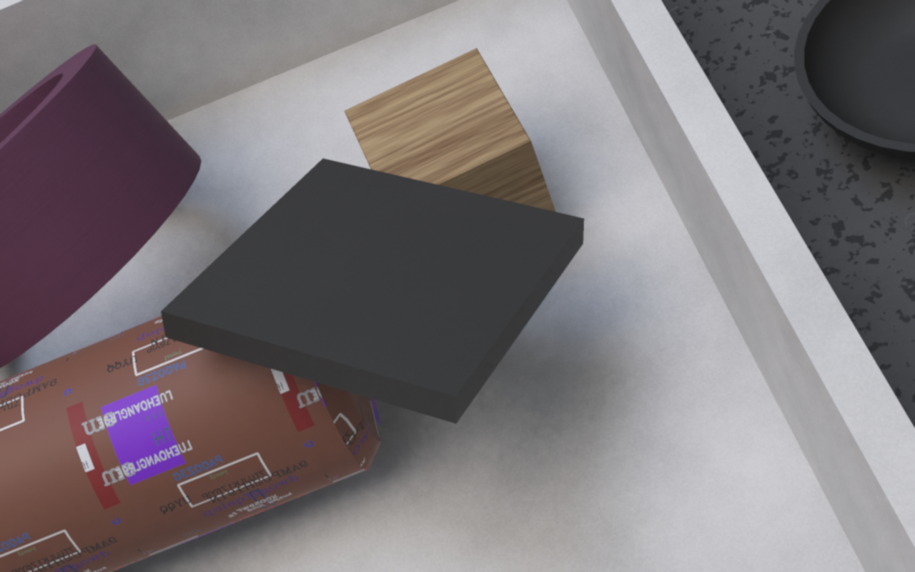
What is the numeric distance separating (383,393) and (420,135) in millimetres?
112

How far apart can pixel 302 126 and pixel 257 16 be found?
0.042m

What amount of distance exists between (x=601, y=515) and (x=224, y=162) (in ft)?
0.671

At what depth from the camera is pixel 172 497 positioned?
1.234 ft

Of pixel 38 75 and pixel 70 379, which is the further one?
pixel 38 75

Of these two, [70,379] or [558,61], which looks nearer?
[70,379]

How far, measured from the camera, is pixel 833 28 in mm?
451

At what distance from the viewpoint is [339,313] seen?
354 millimetres

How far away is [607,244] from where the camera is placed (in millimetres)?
439

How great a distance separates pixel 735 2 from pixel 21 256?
0.832ft

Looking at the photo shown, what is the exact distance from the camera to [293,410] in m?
0.370

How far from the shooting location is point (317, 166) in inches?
16.26

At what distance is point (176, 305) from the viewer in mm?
358

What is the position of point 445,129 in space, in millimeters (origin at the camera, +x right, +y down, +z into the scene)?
(-4, -47, 422)

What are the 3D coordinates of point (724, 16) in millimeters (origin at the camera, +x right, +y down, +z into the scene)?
(92, -93, 487)

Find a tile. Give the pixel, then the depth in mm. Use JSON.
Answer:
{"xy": [379, 287], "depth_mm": 363}

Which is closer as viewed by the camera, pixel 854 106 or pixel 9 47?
pixel 854 106

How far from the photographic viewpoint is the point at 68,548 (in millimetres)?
379
